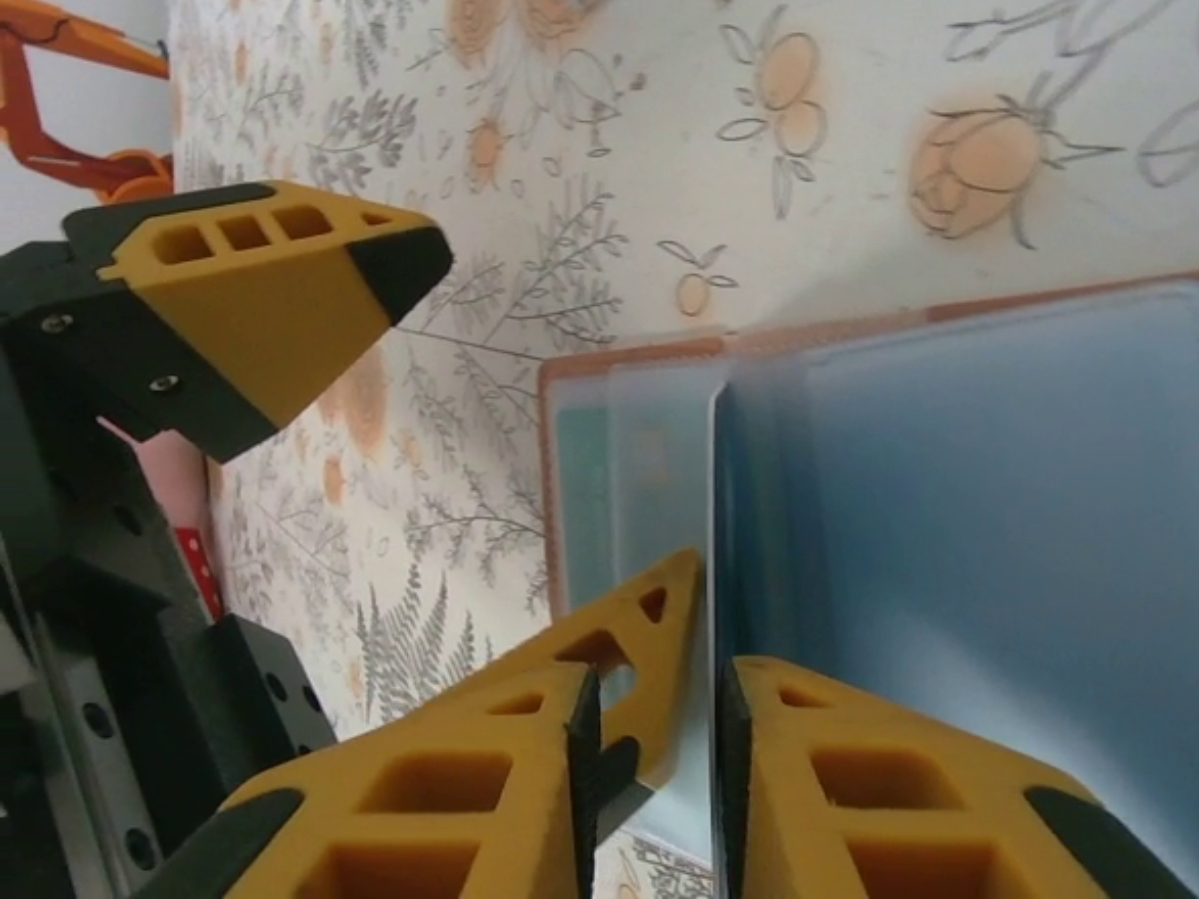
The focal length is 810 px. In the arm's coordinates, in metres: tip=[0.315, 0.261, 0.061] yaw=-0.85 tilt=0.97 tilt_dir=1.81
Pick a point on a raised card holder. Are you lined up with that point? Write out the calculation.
Raised card holder: pixel (981, 532)
Going straight down, the gripper lands at: (886, 623)
Error right in the picture ≈ 0.015 m
Error up in the picture ≈ 0.016 m
Picture right, in the arm's axes = (cos(yaw), sin(yaw)) = (cos(-0.85), sin(-0.85)) = (0.660, -0.751)
Picture up, in the arm's axes = (-sin(yaw), cos(yaw)) = (0.751, 0.660)
Move = error right × picture right + error up × picture up = 0.015 × (0.660, -0.751) + 0.016 × (0.751, 0.660) = (0.022, -0.001) m
Target = tip + move = (0.315, 0.261) + (0.022, -0.001) = (0.337, 0.260) m
Distance to move = √(0.022² + (-0.001)²) = 0.022 m
Lined up (within 0.02 m)? 0.022 ≥ 0.02, so no
